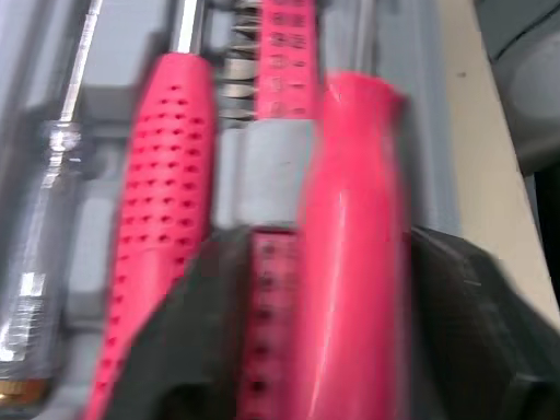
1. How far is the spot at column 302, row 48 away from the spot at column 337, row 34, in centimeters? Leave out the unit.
1.3
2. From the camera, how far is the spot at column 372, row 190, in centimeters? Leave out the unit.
8.7
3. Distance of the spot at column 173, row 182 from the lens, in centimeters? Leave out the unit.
10.7
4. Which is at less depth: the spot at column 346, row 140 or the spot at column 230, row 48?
spot at column 346, row 140
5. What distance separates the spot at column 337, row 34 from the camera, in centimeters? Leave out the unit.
12.8
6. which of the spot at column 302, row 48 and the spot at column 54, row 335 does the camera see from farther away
spot at column 302, row 48
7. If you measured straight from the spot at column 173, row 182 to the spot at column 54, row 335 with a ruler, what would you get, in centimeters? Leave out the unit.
4.5
